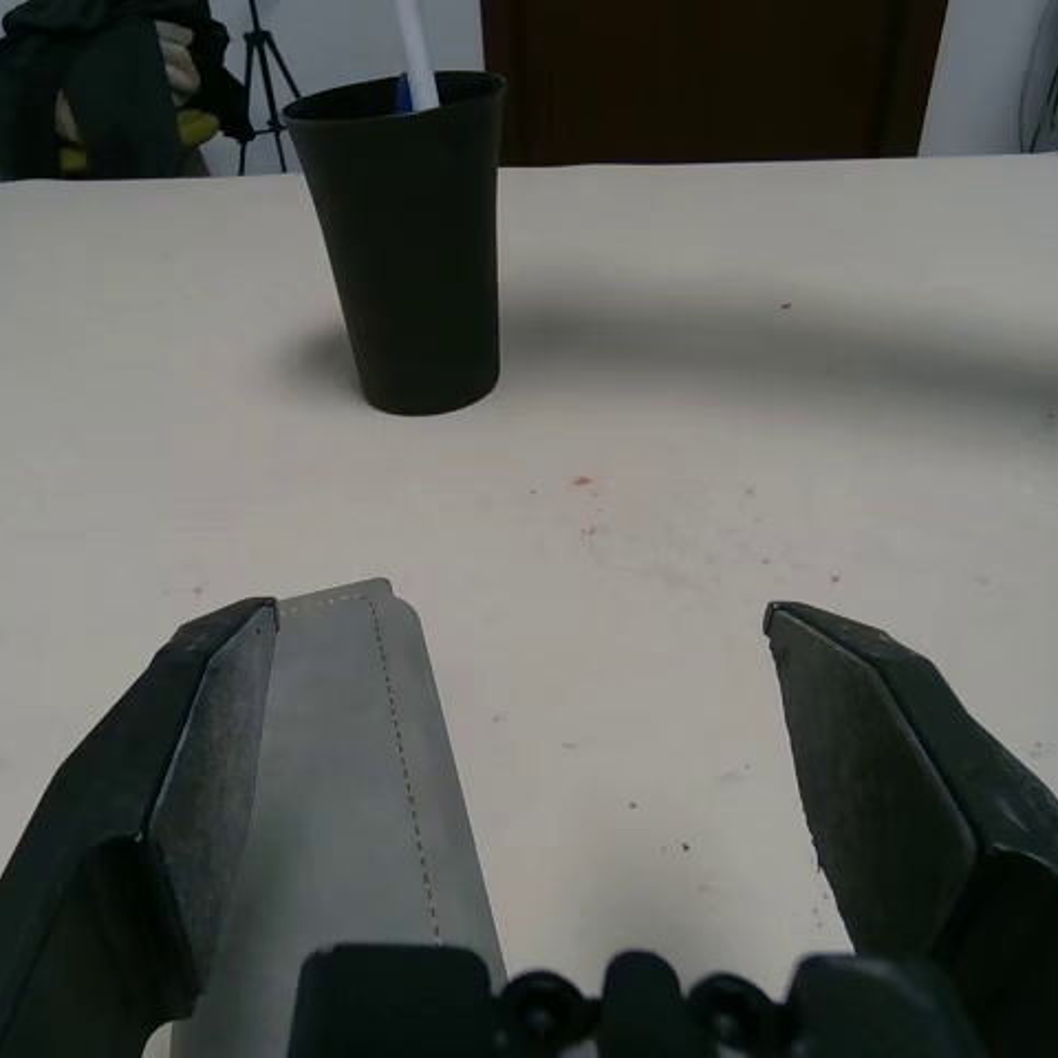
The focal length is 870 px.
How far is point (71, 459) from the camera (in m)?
0.366
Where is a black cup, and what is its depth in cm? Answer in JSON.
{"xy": [402, 186], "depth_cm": 29.7}
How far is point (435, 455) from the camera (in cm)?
33.1
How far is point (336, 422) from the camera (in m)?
0.362
